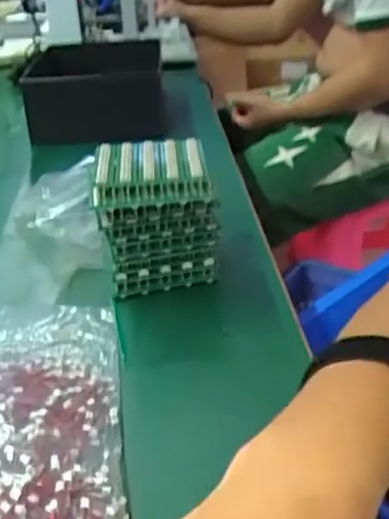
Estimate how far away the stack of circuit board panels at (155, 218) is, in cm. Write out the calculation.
Endpoints: (146, 140), (146, 294)
Physical span ≈ 12.8 cm
Span in the image = 294 - 140 = 154 px
Focal length ≈ 650 px
Depth = focal length × physical span / span in the image = 650 × 12.8 / 154 = 54.0 cm
